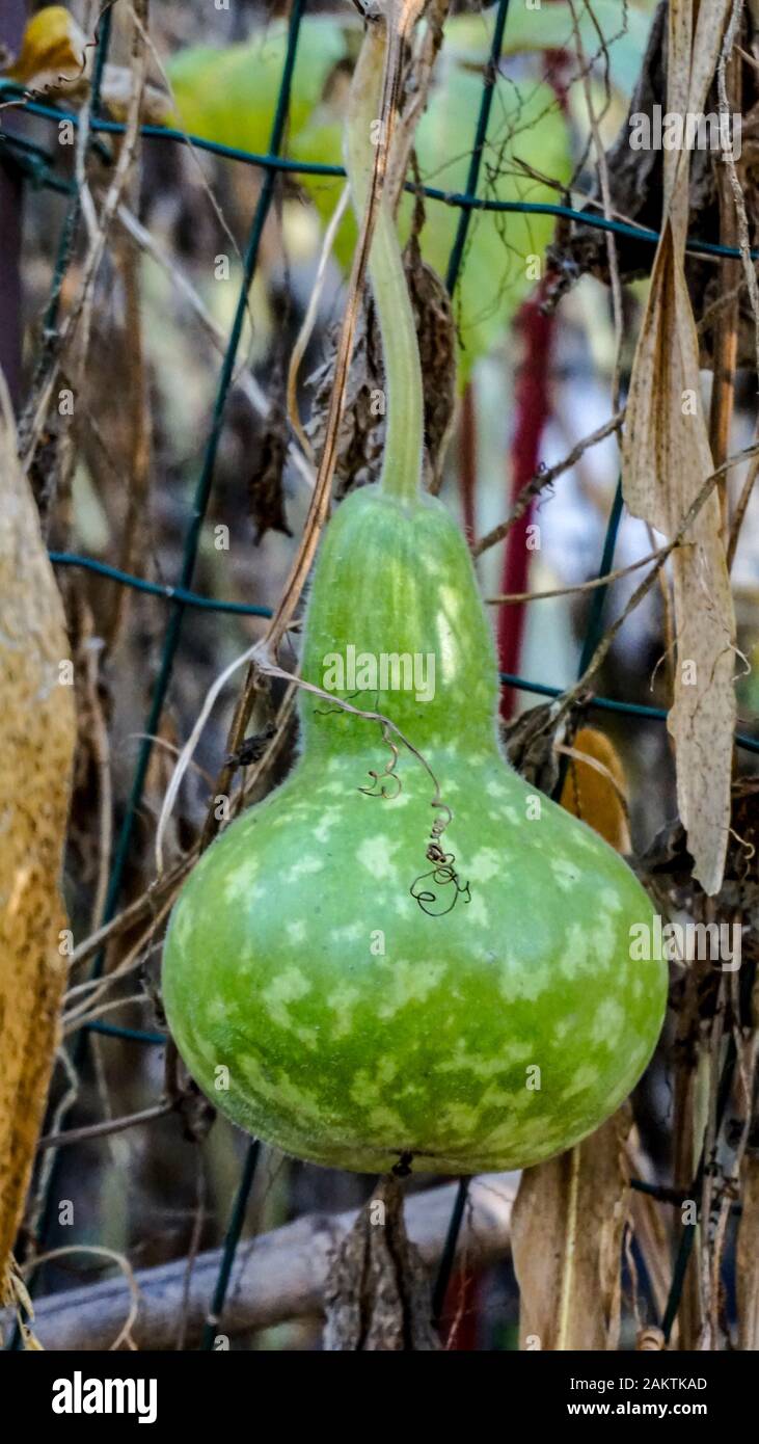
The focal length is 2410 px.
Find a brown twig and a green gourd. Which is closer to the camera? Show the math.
Brown twig: pixel (544, 482), depth ≈ 60.1 cm
Green gourd: pixel (406, 865), depth ≈ 48.4 cm
Comparison: 48.4 < 60.1
Answer: green gourd
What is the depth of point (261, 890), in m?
0.491
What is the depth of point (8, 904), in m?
0.454
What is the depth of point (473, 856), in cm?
48.9
